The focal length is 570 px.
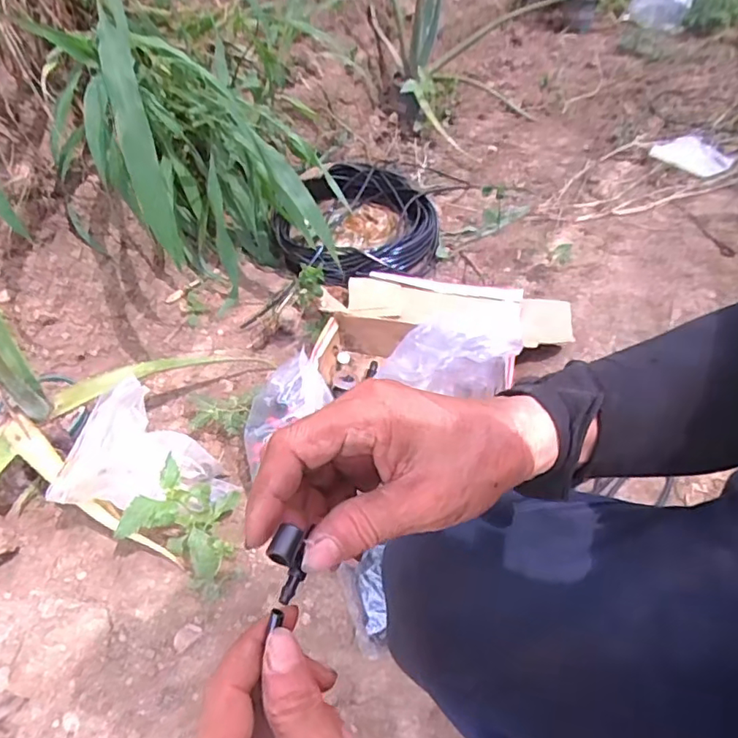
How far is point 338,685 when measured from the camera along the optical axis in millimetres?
625

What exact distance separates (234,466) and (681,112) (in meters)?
1.56

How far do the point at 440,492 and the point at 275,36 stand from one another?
143.1cm

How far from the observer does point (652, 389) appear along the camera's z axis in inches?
12.29

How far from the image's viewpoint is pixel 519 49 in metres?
2.19

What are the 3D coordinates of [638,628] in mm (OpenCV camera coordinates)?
(156, 151, 329)

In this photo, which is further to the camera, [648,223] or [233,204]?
[648,223]

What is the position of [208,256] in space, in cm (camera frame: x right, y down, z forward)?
(-32.9, -23.0, 116.4)

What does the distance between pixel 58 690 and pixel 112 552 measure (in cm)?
16.4

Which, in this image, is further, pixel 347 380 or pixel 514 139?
pixel 514 139

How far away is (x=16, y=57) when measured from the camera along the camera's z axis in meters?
0.95

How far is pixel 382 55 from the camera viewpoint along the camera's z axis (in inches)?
64.01

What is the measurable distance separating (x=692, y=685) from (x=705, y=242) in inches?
42.50

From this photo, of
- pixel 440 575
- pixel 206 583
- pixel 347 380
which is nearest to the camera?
pixel 440 575

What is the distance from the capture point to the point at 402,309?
1.03 metres

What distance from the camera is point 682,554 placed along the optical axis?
34.4cm

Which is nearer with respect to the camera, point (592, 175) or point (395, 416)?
point (395, 416)

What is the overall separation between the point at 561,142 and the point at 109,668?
1.56 meters

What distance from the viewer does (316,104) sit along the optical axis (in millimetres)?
1408

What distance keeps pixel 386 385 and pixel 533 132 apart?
5.191 ft

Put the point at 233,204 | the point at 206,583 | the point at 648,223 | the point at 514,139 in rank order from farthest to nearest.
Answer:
the point at 514,139, the point at 648,223, the point at 233,204, the point at 206,583

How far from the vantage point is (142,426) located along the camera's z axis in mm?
789

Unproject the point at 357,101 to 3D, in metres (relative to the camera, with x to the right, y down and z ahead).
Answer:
(-0.031, -0.727, 1.539)
